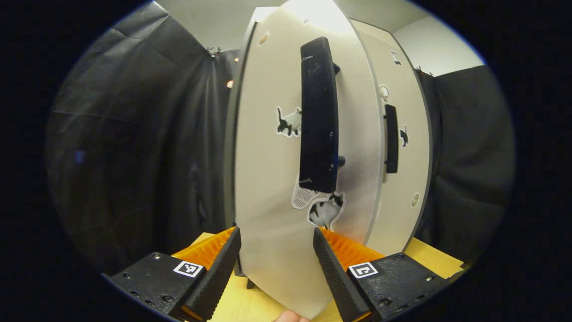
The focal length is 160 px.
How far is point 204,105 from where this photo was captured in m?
0.79

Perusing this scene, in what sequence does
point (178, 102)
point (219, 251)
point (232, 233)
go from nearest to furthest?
point (219, 251) < point (232, 233) < point (178, 102)

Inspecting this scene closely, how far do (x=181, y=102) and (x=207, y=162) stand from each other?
40.8cm

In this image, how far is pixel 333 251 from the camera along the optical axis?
9.6 cm

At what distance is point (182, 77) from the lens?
0.61 m

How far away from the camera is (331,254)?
0.09 m

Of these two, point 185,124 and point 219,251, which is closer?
point 219,251

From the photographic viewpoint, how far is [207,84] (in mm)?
795

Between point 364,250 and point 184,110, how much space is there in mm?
937

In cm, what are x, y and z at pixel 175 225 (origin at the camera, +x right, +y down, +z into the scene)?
(-56.7, 38.8, 61.4)

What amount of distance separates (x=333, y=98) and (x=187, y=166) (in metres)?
0.85

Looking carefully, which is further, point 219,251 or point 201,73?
point 201,73

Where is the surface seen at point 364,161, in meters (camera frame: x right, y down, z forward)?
(0.058, 0.001, 0.108)

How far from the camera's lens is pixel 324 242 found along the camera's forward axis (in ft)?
0.35

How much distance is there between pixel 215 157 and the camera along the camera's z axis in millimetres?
802

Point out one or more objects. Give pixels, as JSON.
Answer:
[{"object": "black cloth", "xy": [130, 143]}]

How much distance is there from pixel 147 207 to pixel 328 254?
747 mm

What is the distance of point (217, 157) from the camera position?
0.81 metres
